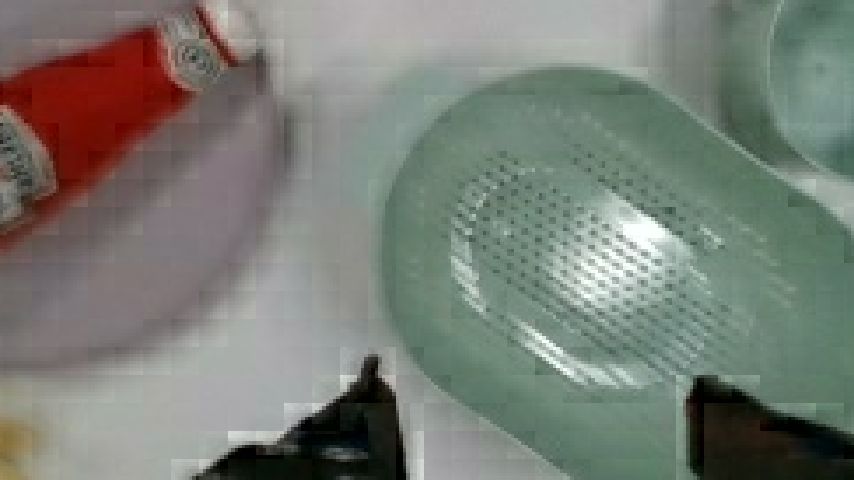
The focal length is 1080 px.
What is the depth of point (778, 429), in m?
0.154
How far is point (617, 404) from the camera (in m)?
0.543
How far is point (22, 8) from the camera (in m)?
0.566
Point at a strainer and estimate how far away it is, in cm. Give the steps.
Location: (610, 261)
Edges: (524, 440), (730, 144)
Apparent span = √((730 - 524)² + (440 - 144)²) = 361 px
Actual span ≈ 17.7 cm
Distance = focal length × actual span / apparent span = 1080 × 17.7 / 361 = 53.0 cm
